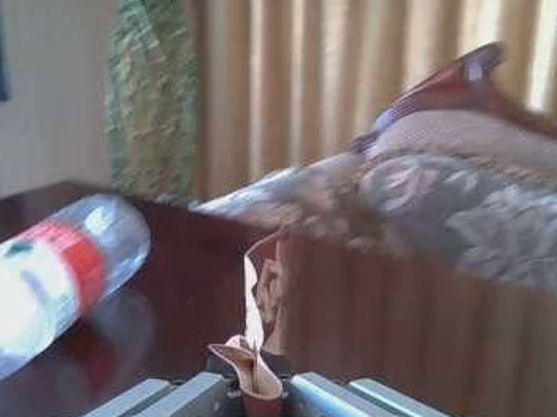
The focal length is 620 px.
Between the spot at (456, 397) and the spot at (395, 314), the lens is nearest to the spot at (456, 397).
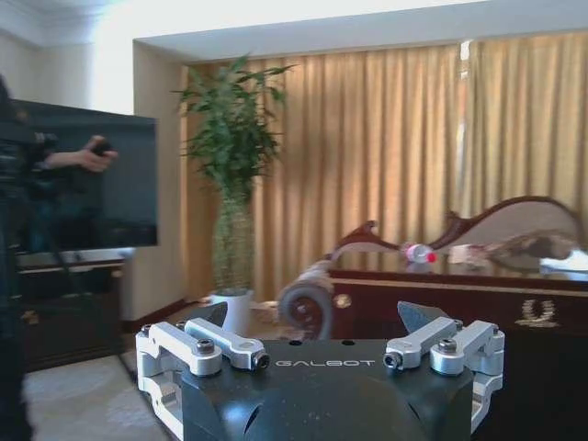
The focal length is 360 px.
Between the spot at (571, 37) and the bottle @ (418, 254), the lens is nearest to the bottle @ (418, 254).
